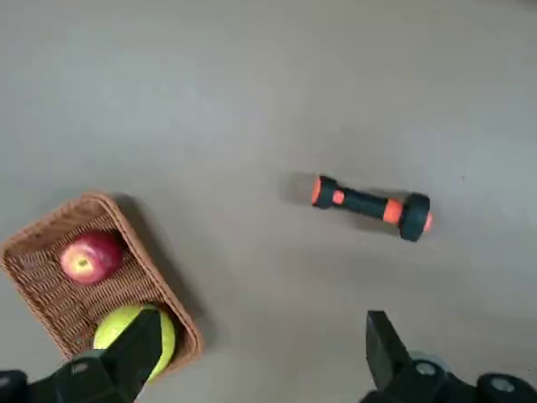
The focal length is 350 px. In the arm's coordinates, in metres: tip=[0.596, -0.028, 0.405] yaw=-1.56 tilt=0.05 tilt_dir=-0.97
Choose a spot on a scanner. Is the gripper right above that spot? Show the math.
Scanner: at (366, 205)
Spot straight below the gripper: (272, 209)
Offset right in the image ≈ 0.135 m
Offset up in the image ≈ 0.012 m
Image right, in the arm's axes = (cos(yaw), sin(yaw)) = (cos(-1.56), sin(-1.56)) = (0.011, -1.000)
Image up, in the arm's axes = (-sin(yaw), cos(yaw)) = (1.000, 0.011)
Move = offset right × image right + offset up × image up = 0.135 × (0.011, -1.000) + 0.012 × (1.000, 0.011) = (0.013, -0.135) m
New position = tip + move = (0.596, -0.028) + (0.013, -0.135) = (0.609, -0.163) m
Length of the move = √(0.013² + (-0.135)²) = 0.136 m
Lined up (within 0.02 m)? 0.136 ≥ 0.02, so no
